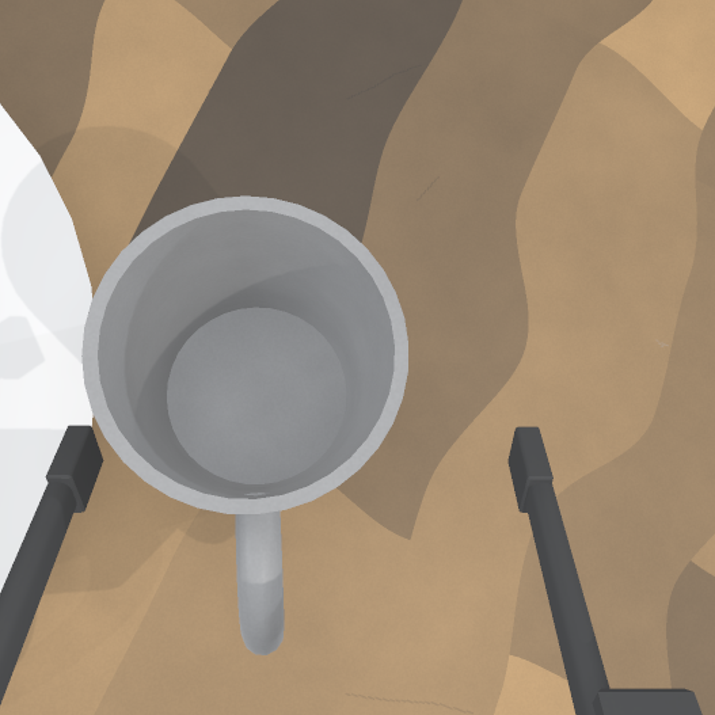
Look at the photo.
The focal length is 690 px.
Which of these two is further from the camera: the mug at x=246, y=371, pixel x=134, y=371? mug at x=246, y=371
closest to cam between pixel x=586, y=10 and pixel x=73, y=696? pixel x=73, y=696
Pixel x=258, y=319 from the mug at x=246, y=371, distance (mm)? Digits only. 18
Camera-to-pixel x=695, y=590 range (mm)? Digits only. 244
